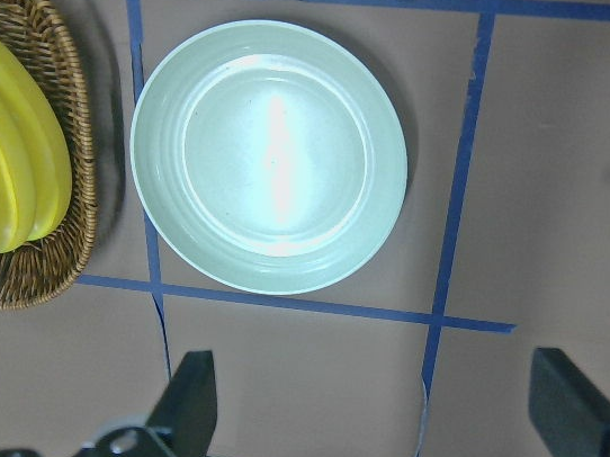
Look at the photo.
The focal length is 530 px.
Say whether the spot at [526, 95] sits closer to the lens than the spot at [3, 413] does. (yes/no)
yes
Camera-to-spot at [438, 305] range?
I'd say 41.5 cm.
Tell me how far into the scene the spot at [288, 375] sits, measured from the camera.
46.7 cm, roughly.
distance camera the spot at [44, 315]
The spot at [44, 315] sits about 48.7 cm away.
